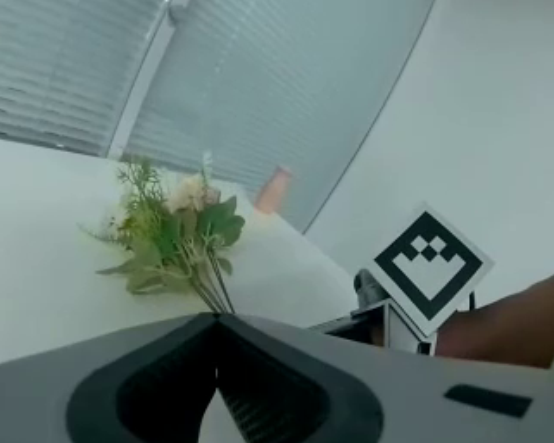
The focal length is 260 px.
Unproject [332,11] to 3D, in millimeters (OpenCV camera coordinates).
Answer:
(200, -622, 653)

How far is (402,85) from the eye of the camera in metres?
1.15

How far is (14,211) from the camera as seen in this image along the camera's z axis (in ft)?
0.67

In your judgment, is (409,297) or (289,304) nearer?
(409,297)

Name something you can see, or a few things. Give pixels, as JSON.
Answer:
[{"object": "flowers", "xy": [169, 233]}]

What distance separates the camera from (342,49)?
77.9 centimetres

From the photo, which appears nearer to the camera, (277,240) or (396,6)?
(277,240)

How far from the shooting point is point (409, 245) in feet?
0.57

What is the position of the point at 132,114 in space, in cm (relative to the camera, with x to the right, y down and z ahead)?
(-29.4, -22.1, 45.1)

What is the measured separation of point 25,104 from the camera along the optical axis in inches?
11.65

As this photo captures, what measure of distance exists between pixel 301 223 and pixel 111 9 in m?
1.16

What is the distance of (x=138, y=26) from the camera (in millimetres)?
363

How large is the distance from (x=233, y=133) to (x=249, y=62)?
0.20m

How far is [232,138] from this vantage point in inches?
27.40

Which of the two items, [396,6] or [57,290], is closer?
[57,290]

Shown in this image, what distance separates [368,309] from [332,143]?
99.3 cm

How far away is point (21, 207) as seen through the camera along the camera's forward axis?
8.51 inches

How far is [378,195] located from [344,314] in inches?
35.74
